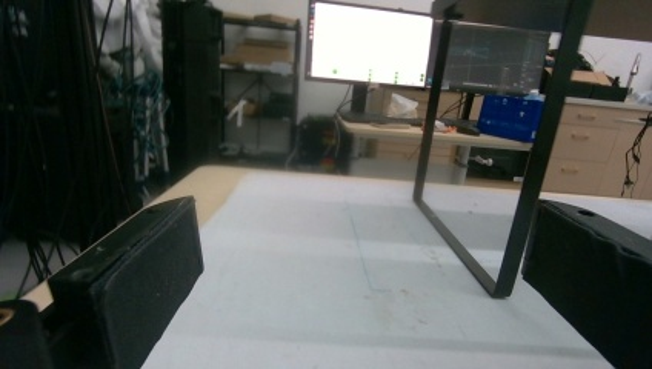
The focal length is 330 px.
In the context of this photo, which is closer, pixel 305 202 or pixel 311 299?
pixel 311 299

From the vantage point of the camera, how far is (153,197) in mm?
2072

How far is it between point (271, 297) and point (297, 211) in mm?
143

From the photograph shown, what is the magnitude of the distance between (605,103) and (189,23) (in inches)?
115.14

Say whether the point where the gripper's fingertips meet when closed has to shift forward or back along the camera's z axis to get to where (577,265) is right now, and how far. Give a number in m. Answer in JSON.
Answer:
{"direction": "back", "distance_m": 0.040}

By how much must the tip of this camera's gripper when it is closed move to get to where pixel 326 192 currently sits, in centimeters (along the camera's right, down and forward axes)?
(-0.9, 0.2, 30.1)

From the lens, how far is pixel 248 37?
9.486 feet

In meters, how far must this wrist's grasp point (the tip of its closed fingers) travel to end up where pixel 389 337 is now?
0.11

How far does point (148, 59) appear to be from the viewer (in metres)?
2.34

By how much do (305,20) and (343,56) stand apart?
4.653 feet

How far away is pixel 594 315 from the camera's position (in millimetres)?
69

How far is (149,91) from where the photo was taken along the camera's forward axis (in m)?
1.91

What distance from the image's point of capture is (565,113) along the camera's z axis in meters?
2.49

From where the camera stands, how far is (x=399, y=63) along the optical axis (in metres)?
1.60

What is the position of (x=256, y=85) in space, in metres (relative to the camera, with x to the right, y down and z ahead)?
(-0.643, -0.913, 3.043)

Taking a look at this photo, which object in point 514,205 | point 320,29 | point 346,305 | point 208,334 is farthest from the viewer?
point 320,29

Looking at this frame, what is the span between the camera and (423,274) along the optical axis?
0.822 feet

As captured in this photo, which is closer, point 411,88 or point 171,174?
point 411,88

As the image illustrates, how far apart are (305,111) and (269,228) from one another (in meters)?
2.79

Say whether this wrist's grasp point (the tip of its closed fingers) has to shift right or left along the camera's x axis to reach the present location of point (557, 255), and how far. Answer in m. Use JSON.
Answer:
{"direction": "right", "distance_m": 0.046}

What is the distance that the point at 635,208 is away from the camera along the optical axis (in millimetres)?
468

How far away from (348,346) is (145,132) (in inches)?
80.09

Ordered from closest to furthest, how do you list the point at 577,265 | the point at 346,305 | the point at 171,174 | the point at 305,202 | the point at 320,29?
the point at 577,265, the point at 346,305, the point at 305,202, the point at 320,29, the point at 171,174

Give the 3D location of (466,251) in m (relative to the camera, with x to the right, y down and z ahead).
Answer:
(0.120, 0.056, 0.286)

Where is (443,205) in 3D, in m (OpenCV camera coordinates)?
(0.145, 0.024, 0.413)

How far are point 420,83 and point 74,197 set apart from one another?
1476 millimetres
